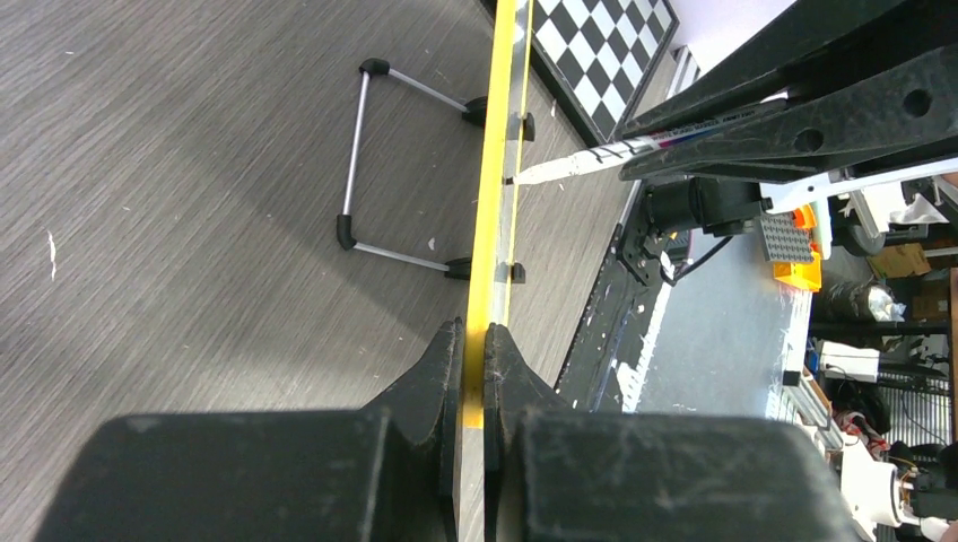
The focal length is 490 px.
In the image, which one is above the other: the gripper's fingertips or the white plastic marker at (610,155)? the white plastic marker at (610,155)
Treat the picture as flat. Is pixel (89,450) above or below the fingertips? below
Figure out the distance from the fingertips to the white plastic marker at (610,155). roughly 11.3 cm
